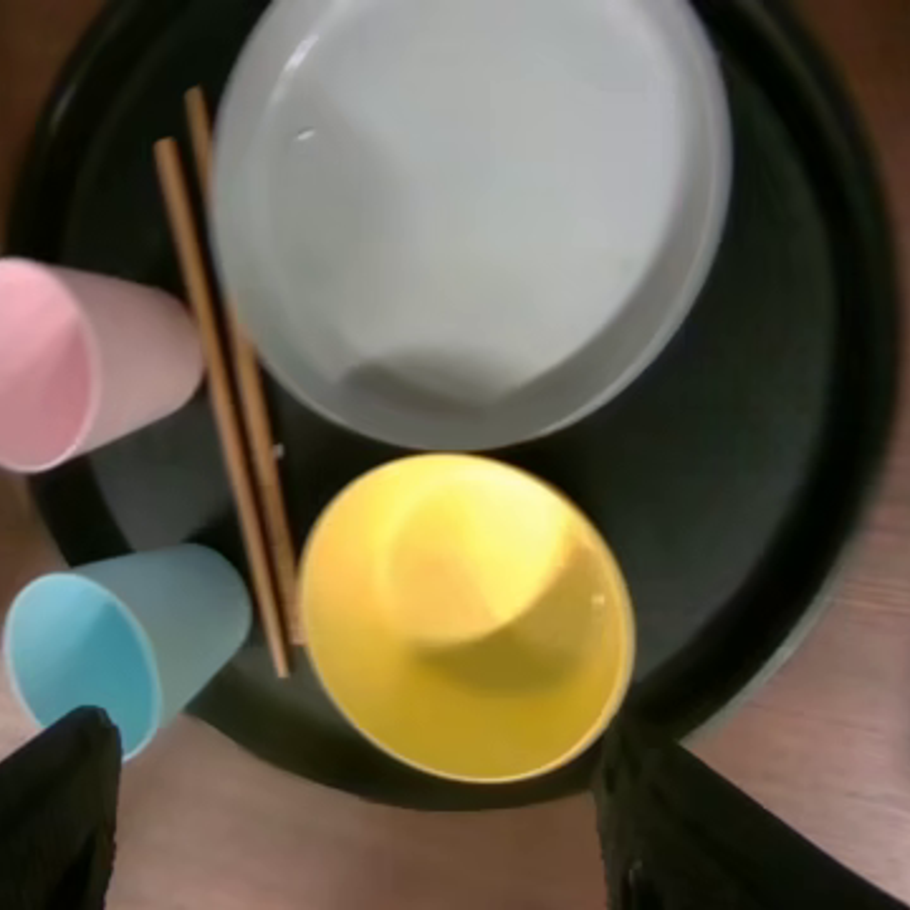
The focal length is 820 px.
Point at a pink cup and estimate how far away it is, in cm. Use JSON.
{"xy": [59, 352], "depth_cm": 33.5}
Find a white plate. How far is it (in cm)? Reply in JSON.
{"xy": [473, 160], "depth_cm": 29.9}
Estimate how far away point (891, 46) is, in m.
0.25
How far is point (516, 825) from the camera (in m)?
0.35
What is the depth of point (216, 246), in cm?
32.8
